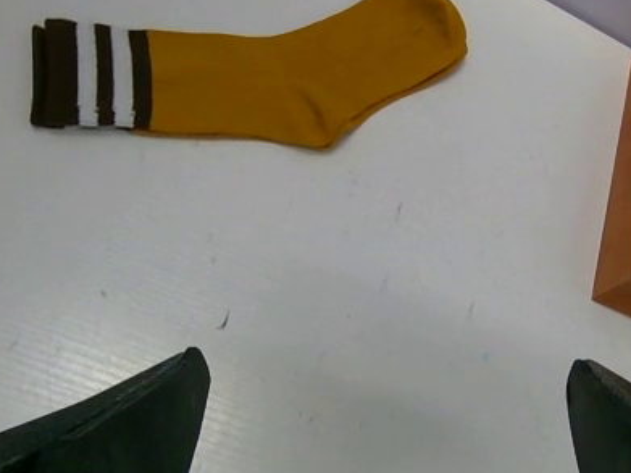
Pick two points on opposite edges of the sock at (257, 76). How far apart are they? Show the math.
Actual size: about 30.1 cm
Edges: (34, 100), (464, 55)
Apparent size = sqrt((464 - 34)^2 + (100 - 55)^2) = 432 px
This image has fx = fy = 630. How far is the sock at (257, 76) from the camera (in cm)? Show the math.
Distance from the camera = focal length * actual size / apparent size = 630 * 30.1 / 432 = 43.9 cm
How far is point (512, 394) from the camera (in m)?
0.43
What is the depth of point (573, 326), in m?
0.47
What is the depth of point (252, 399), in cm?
37.4
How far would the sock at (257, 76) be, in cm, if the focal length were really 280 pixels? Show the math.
Distance from the camera = focal length * actual size / apparent size = 280 * 30.1 / 432 = 19.5 cm
